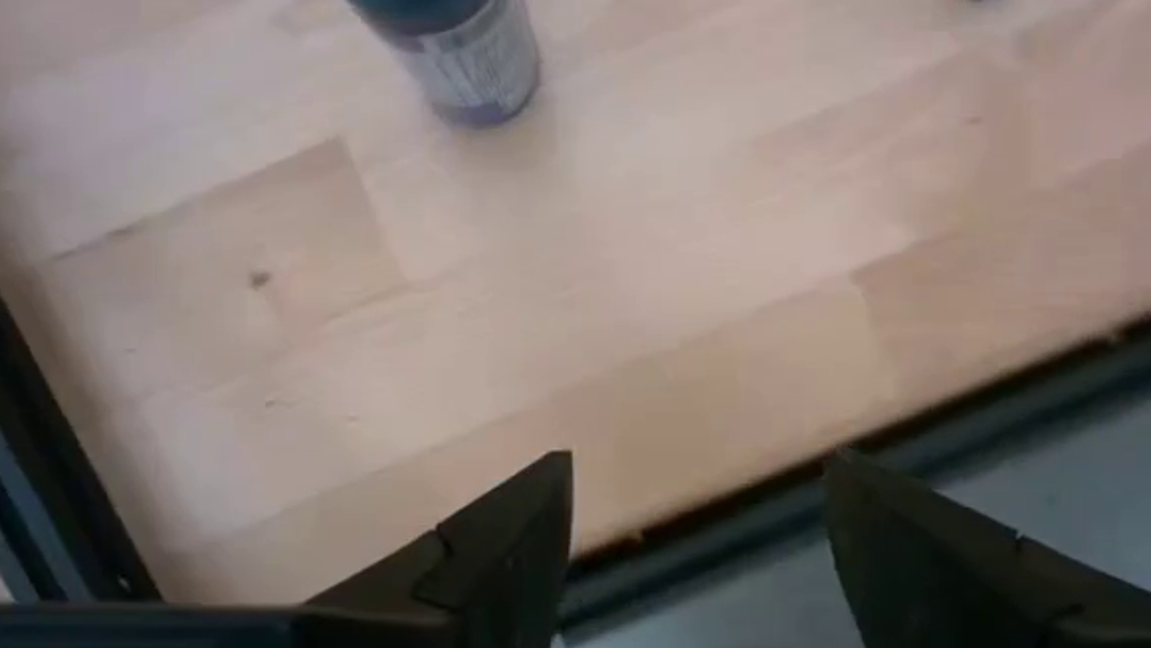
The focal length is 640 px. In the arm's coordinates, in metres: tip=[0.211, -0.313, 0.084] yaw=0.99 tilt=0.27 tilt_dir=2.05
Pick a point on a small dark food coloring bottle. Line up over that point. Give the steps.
Small dark food coloring bottle: at (462, 40)
Going straight down, the gripper lands at: (611, 389)
Error right in the image ~ -0.038 m
Error up in the image ~ 0.086 m
Image right, in the arm's axes = (cos(yaw), sin(yaw)) = (cos(0.99), sin(0.99)) = (0.549, 0.836)
Image up, in the arm's axes = (-sin(yaw), cos(yaw)) = (-0.836, 0.549)
Move = error right * image right + error up * image up = -0.038 * (0.549, 0.836) + 0.086 * (-0.836, 0.549) = (-0.093, 0.015) m
New position = tip + move = (0.211, -0.313) + (-0.093, 0.015) = (0.118, -0.298) m
Distance to move = sqrt((-0.093)**2 + 0.015**2) = 0.094 m
Lined up already (within 0.02 m)? 0.094 >= 0.02, so no
